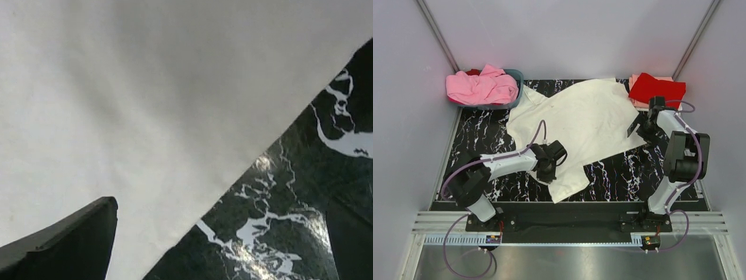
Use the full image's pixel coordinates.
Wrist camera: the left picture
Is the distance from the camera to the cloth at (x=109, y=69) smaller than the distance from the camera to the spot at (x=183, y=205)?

yes

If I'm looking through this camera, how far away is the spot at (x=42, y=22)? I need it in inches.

6.6 in

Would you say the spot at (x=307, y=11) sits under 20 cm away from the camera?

yes

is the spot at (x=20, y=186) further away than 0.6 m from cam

no

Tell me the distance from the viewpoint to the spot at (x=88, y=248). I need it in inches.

4.7 in

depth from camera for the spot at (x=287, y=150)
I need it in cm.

17.1 cm

